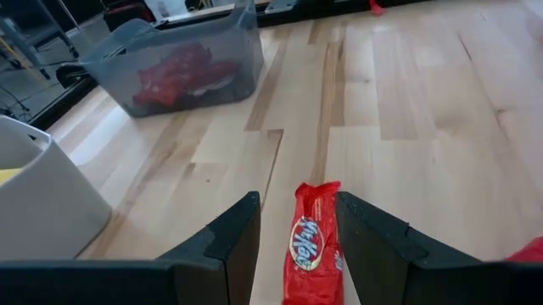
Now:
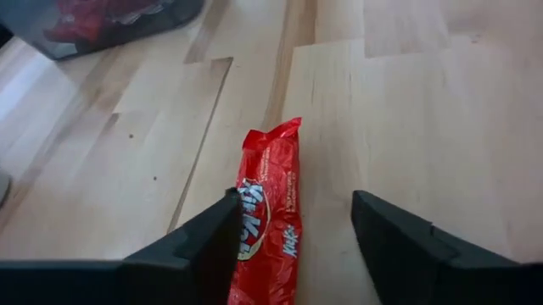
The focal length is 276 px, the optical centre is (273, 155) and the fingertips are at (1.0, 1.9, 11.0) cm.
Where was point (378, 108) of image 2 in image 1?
[390, 176]
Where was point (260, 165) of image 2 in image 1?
[313, 209]
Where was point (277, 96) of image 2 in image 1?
[319, 162]
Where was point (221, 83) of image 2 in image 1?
[276, 149]
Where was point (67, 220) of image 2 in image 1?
[162, 241]
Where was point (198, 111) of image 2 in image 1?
[260, 168]
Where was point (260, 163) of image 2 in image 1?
[314, 208]
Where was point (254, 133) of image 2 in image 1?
[305, 185]
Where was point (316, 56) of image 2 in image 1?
[346, 135]
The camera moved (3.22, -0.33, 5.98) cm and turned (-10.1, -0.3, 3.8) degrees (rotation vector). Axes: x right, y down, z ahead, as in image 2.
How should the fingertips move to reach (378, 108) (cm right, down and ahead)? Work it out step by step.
Same point in image 1: (390, 176)
Lens distortion: small
Without the rotation = (390, 176) rotated by (10.1, 0.3, -3.8) degrees = (392, 119)
Parallax in x = 392 - 378 = 14 px
Pixels from centre = 392 - 273 = 119 px
Depth = (focal length * move right - pixels from centre * move ahead) / parallax = (276 * 3.22 - 119 * 5.98) / 14 = (888.72 - 711.62) / 14 = 177.1 / 14 = 12.7 cm
Right of the camera = (x - centre x) * depth / focal length = (378 - 273) * 12.7 / 276 = 4.8 cm
Down from the camera = (y - centre y) * depth / focal length = (108 - 155) * 12.7 / 276 = -2.2 cm
Offset = (right, down, depth) - fingertips = (4.8, -2.2, 12.7) - (1.0, 1.9, 11.0) = (3.8, -4.1, 1.7) cm
Is that point where the fingertips would close? no
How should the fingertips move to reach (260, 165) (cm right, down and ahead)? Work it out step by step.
Same point in image 1: (313, 209)
Lens distortion: small
Without the rotation = (313, 209) rotated by (10.1, 0.3, -3.8) degrees = (316, 157)
Parallax in x = 316 - 260 = 56 px
Pixels from centre = 316 - 273 = 43 px
Depth = (focal length * move right - pixels from centre * move ahead) / parallax = (276 * 3.22 - 43 * 5.98) / 56 = (888.72 - 257.14) / 56 = 631.58 / 56 = 11.3 cm
Right of the camera = (x - centre x) * depth / focal length = (260 - 273) * 11.3 / 276 = -0.5 cm
Down from the camera = (y - centre y) * depth / focal length = (165 - 155) * 11.3 / 276 = 0.4 cm
Offset = (right, down, depth) - fingertips = (-0.5, 0.4, 11.3) - (1.0, 1.9, 11.0) = (-1.5, -1.5, 0.3) cm
Is that point where the fingertips would close? maybe
